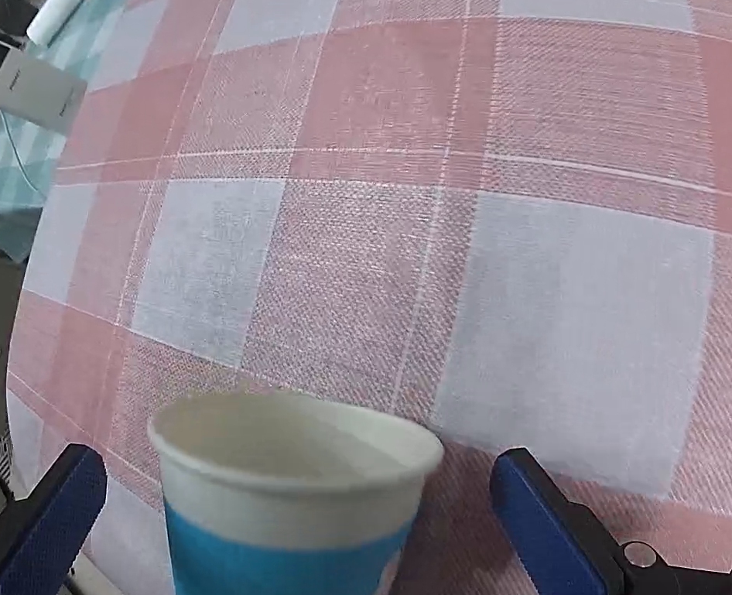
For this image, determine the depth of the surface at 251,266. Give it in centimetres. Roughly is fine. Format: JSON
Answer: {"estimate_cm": 18}
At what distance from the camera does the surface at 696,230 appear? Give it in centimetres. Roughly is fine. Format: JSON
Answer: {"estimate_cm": 12}
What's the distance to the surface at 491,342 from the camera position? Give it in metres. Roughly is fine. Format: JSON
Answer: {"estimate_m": 0.14}
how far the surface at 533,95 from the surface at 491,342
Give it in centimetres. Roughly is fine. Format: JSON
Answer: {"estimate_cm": 8}
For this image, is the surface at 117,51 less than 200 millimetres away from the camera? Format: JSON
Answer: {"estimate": false}
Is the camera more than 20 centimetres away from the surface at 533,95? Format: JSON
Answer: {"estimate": false}
